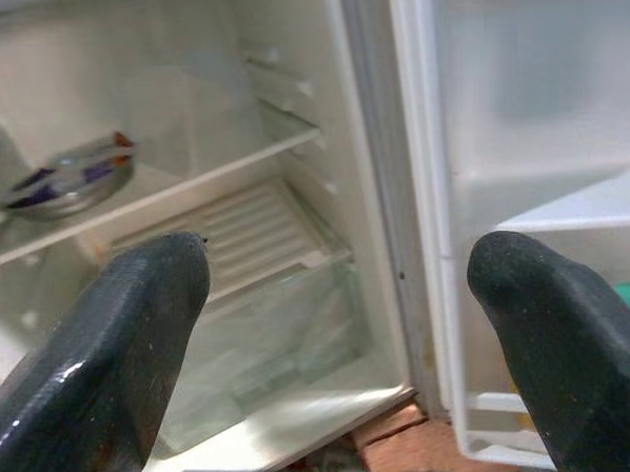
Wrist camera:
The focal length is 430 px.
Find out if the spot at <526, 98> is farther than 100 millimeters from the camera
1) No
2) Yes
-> 2)
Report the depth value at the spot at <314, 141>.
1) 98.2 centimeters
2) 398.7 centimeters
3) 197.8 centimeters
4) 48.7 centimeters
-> 4)
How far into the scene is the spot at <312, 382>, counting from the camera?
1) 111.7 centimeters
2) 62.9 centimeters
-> 2)
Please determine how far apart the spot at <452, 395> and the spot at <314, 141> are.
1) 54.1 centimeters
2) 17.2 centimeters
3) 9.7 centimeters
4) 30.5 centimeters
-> 4)
